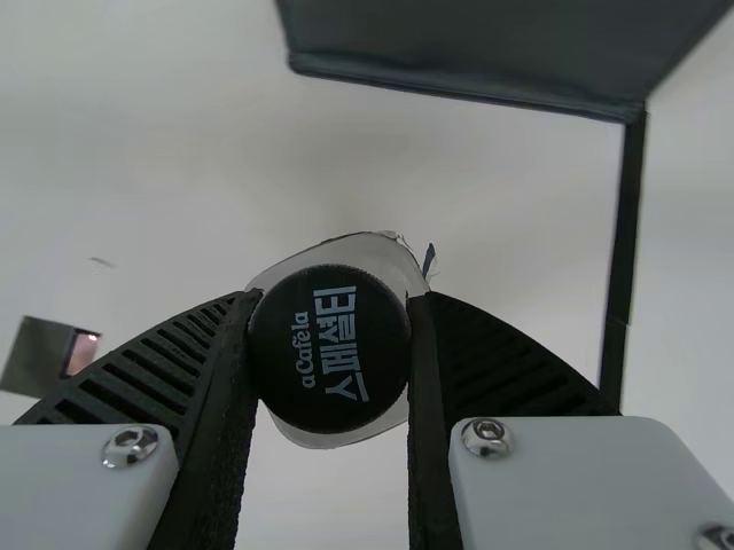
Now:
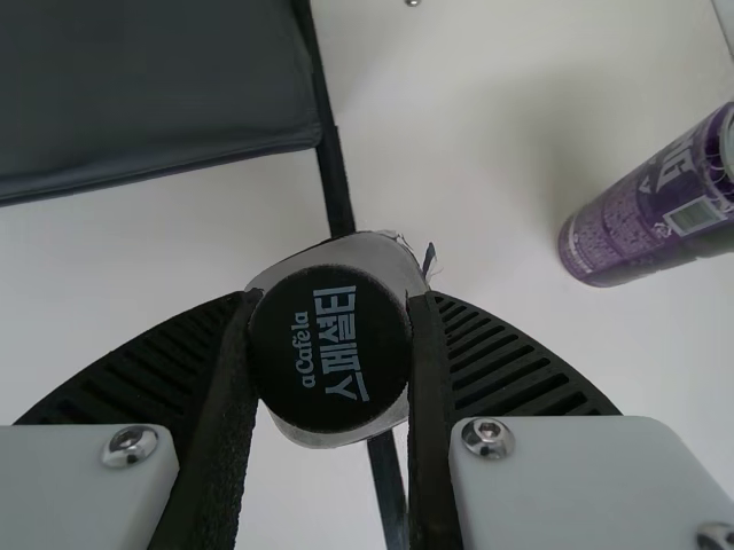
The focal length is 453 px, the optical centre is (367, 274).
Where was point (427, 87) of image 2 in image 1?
out of view
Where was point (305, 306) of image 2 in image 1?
moved
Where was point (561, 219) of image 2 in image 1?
out of view
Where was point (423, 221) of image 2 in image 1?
[703, 219]
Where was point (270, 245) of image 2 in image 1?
[562, 191]
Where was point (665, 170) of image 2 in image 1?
out of view
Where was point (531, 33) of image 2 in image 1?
out of view
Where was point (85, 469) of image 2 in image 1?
on the gripper
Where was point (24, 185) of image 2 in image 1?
[377, 71]
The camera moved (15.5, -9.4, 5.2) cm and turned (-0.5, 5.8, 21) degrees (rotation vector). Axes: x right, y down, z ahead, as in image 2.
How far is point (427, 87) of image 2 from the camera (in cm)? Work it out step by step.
In image 1: out of view, so can't triangulate
Depth by eye ≈ 34.1 cm
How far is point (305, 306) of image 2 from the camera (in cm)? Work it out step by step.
In image 1: it moved, so can't triangulate
Depth by eye ≈ 9.8 cm
